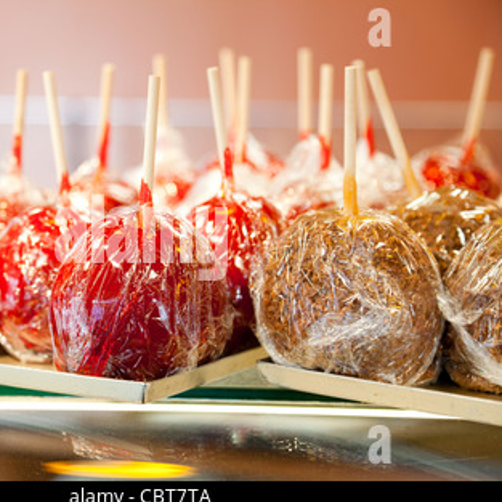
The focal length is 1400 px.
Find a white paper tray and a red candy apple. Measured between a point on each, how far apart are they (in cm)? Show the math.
White paper tray: at (36, 374), depth ~ 65.9 cm
Red candy apple: at (138, 292), depth ~ 64.5 cm
Difference across the image ~ 6.2 cm
Depth difference = 65.9 - 64.5 = 1.4 cm
Distance = sqrt(difference across the image**2 + depth difference**2) = sqrt(6.2**2 + 1.4**2) = 6.4 cm
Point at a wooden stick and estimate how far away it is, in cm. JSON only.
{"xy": [350, 141], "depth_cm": 65.5}
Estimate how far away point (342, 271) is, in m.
0.639
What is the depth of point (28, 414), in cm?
66.6
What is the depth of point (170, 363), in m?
0.650
